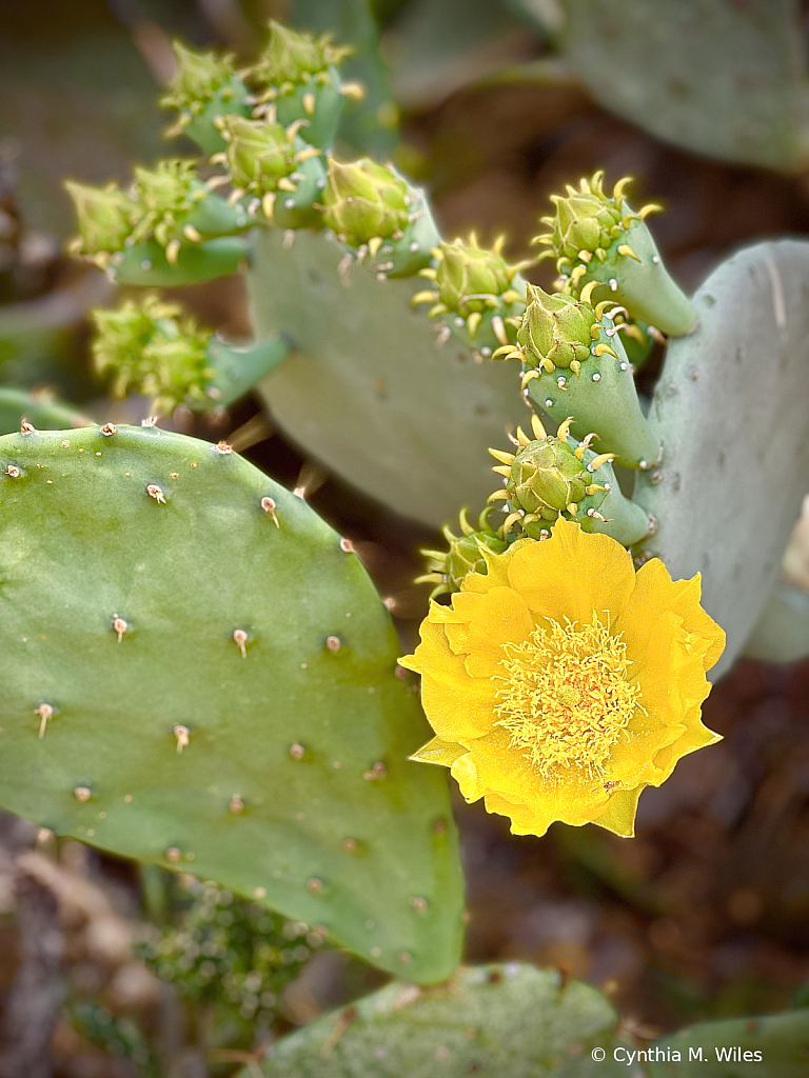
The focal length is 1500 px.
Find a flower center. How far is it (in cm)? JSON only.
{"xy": [567, 695], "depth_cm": 35.0}
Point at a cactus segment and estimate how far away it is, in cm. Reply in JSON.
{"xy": [374, 379], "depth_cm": 48.1}
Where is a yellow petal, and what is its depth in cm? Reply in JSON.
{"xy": [573, 576], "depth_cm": 34.5}
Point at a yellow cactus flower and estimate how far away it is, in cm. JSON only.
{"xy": [566, 680], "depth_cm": 35.1}
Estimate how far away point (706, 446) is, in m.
0.39
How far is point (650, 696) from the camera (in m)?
0.35
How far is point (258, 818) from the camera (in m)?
0.41
